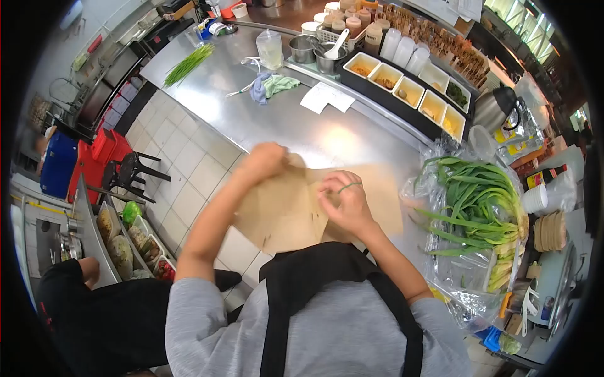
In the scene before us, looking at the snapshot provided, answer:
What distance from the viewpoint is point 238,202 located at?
343mm

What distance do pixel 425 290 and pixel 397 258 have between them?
0.349 feet

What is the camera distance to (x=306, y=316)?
0.725 ft

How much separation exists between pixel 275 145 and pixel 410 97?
519 millimetres

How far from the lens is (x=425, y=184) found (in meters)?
0.45

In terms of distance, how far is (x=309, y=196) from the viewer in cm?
42.4

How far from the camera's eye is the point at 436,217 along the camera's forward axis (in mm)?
466

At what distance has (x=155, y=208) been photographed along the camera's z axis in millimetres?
1511

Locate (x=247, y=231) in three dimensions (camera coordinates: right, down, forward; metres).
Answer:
(-0.136, 0.100, 0.437)

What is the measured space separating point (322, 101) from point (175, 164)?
5.635ft

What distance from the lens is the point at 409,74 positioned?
0.51 meters

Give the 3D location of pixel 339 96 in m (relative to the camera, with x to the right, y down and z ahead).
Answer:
(0.117, -0.314, 0.594)

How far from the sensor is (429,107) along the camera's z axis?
534 mm

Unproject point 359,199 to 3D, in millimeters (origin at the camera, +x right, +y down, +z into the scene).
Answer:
(94, 18, 326)

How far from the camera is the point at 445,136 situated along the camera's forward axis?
1.438ft
